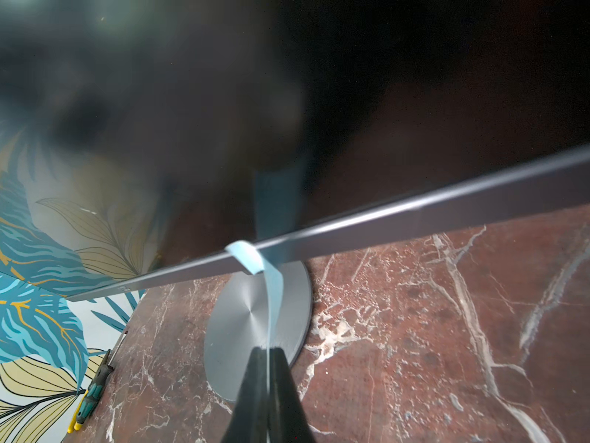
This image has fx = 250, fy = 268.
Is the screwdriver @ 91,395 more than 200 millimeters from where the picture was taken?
Yes

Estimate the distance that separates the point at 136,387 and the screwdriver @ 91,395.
The estimated distance from the screwdriver @ 91,395 to the point at 136,387 is 168 millimeters.

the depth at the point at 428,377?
The camera is separated from the point at 428,377 by 207 millimeters.

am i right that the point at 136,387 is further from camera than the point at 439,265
Yes

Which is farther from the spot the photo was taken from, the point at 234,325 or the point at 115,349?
Of the pair the point at 234,325 and the point at 115,349, the one farther out is the point at 115,349.

